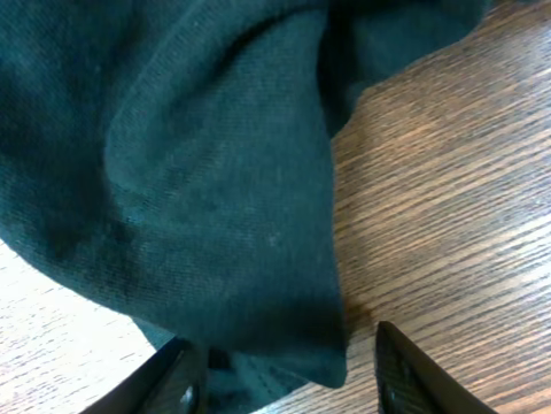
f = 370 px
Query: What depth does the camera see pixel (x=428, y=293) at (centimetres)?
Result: About 9.6 centimetres from the camera.
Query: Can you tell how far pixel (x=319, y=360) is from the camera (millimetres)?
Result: That's 90 millimetres.
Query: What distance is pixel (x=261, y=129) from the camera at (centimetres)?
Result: That's 7.5 centimetres.
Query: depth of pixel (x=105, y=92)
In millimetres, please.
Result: The camera is 76 millimetres from pixel (x=105, y=92).
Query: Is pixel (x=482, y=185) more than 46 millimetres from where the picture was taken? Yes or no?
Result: yes
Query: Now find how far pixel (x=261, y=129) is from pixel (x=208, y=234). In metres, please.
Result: My estimate is 0.025 metres.
